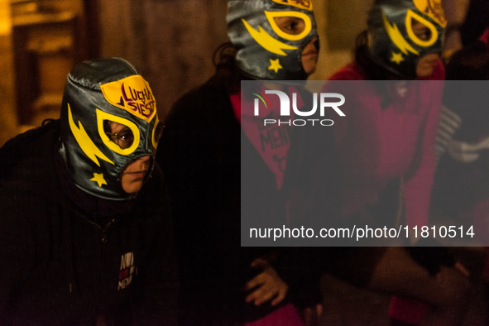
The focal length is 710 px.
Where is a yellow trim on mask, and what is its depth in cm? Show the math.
Position in the image: (85, 141)
Edge pixels: (68, 103), (112, 164)
Span in pixels = sqrt((112 - 68)^2 + (164 - 103)^2) = 75 px
Real span ≈ 12.5 cm
Depth = focal length * real span / span in pixels = 710 * 12.5 / 75 = 118.3 cm
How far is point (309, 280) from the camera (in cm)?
150.4
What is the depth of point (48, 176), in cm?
118.5
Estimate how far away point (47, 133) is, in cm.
122.7
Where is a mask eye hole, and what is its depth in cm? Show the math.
Position in the image: (290, 24)
Edge pixels: (266, 17), (311, 29)
Span in pixels = sqrt((311 - 266)^2 + (29 - 17)^2) = 47 px
Real span ≈ 9.3 cm
Depth = focal length * real span / span in pixels = 710 * 9.3 / 47 = 140.5 cm
